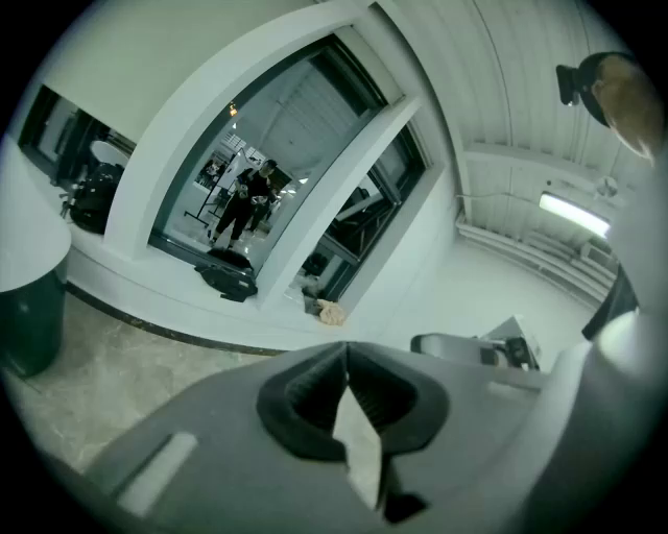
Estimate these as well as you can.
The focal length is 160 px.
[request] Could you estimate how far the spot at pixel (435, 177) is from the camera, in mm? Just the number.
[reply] 1397
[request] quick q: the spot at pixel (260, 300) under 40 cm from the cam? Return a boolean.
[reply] false
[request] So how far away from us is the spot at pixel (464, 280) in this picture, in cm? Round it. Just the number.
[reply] 205
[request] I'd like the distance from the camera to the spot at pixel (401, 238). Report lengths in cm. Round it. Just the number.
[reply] 142
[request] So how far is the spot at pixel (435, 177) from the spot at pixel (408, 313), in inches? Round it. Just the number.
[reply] 77
